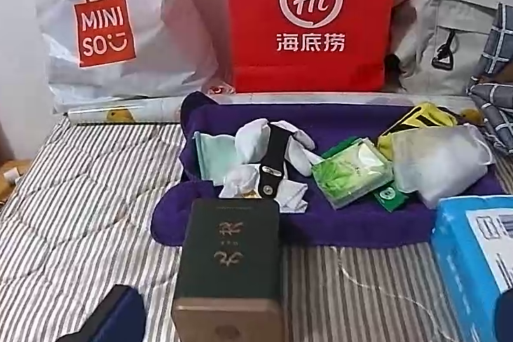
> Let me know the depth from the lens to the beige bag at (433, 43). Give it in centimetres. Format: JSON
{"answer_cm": 61.9}
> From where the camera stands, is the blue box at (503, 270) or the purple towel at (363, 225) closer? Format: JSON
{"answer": "blue box"}
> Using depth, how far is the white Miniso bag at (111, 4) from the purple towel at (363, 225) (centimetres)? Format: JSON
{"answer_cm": 41.1}
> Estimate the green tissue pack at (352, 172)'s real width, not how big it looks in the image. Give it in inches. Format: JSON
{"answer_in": 3.1}
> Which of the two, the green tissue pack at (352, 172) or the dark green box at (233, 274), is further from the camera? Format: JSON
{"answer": "green tissue pack"}
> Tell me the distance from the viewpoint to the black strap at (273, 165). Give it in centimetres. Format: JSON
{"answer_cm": 45.8}
